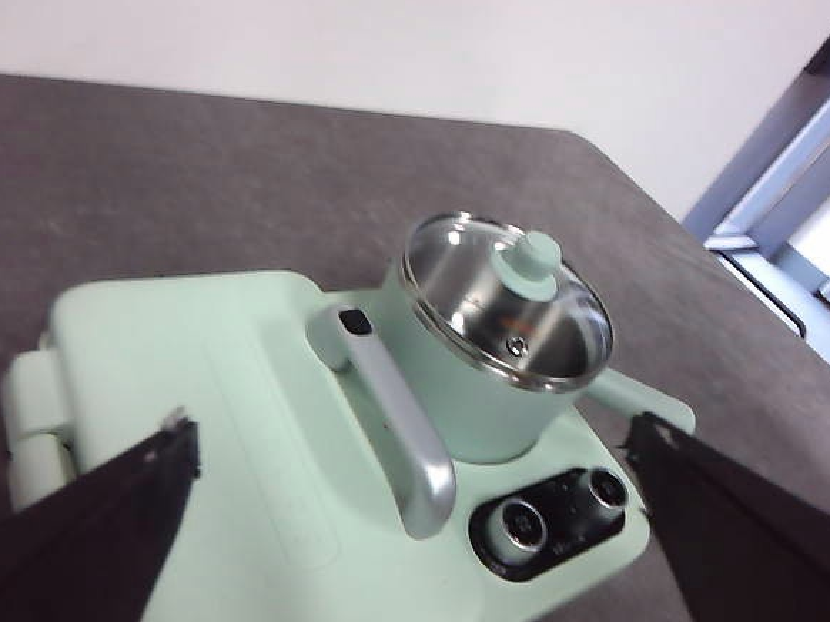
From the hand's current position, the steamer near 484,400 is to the right.
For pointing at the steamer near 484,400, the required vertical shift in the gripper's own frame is down.
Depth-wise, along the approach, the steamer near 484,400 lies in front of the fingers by 23.3 centimeters.
